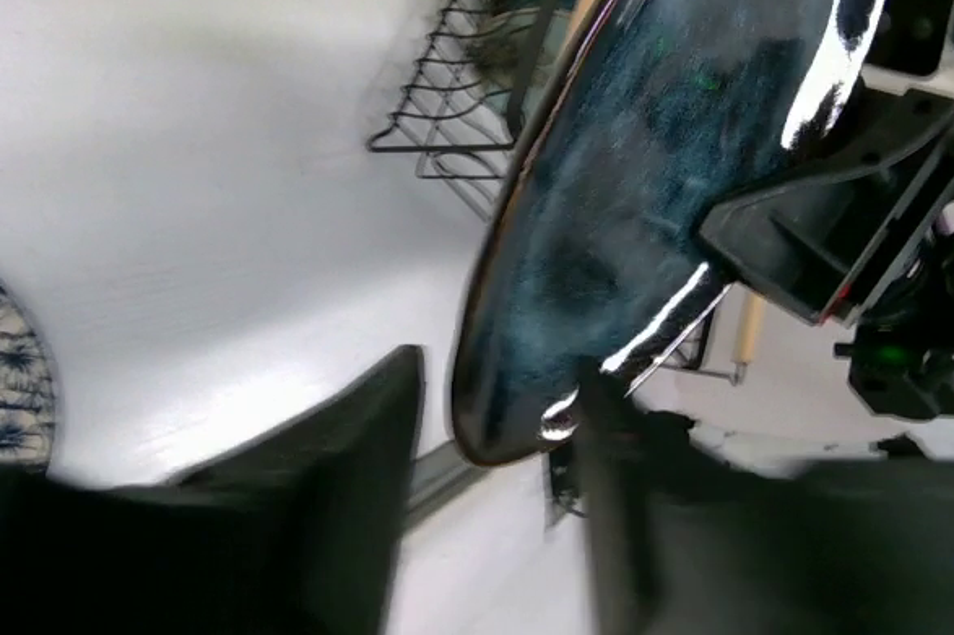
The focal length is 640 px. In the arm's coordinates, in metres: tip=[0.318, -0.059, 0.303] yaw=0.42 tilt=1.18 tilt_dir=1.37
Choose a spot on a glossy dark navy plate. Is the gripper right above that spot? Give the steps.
Glossy dark navy plate: pixel (709, 73)
Going straight down, the gripper lands at: (37, 308)
Offset right in the image ≈ 0.066 m
Offset up in the image ≈ 0.078 m
Image right, in the arm's axes = (cos(yaw), sin(yaw)) = (cos(0.42), sin(0.42)) = (0.913, 0.408)
Image up, in the arm's axes = (-sin(yaw), cos(yaw)) = (-0.408, 0.913)
Move = offset right × image right + offset up × image up = 0.066 × (0.913, 0.408) + 0.078 × (-0.408, 0.913) = (0.028, 0.098) m
New position = tip + move = (0.318, -0.059) + (0.028, 0.098) = (0.346, 0.039) m
Length of the move = √(0.028² + 0.098²) = 0.102 m
Lined up (within 0.02 m)? 0.102 ≥ 0.02, so no
